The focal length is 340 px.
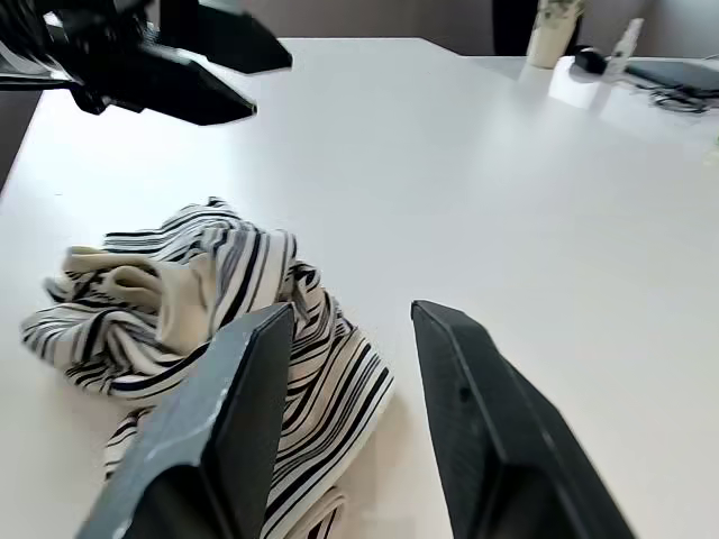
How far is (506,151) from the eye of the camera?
0.45 meters

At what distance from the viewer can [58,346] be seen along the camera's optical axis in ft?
0.54

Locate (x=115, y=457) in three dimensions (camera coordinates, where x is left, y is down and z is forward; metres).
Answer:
(0.110, 0.076, 0.154)

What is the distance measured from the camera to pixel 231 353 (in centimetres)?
7.0

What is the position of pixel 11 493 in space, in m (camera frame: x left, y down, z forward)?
(0.156, 0.092, 0.148)

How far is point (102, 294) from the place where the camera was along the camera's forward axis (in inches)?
7.27

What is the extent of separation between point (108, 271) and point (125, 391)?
0.07 m

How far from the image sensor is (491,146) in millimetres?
454

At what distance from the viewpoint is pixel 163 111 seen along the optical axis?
0.556ft

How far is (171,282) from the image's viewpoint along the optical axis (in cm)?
16.6

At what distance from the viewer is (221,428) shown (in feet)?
0.19

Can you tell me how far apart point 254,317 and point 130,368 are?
0.12 metres

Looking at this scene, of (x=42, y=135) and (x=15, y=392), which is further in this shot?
(x=42, y=135)

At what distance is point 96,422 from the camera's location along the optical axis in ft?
0.58

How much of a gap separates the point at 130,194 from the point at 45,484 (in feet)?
0.85

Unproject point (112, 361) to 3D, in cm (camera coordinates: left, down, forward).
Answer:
(12.0, 3.5, 16.7)

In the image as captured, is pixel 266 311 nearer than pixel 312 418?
Yes

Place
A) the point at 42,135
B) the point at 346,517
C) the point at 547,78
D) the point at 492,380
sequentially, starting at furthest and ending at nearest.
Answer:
the point at 547,78 > the point at 42,135 > the point at 346,517 > the point at 492,380

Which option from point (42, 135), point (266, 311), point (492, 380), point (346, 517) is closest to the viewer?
point (492, 380)

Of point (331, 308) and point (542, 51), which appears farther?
point (542, 51)

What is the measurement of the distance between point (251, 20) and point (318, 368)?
7.93 inches

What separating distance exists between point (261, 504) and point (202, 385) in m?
0.03
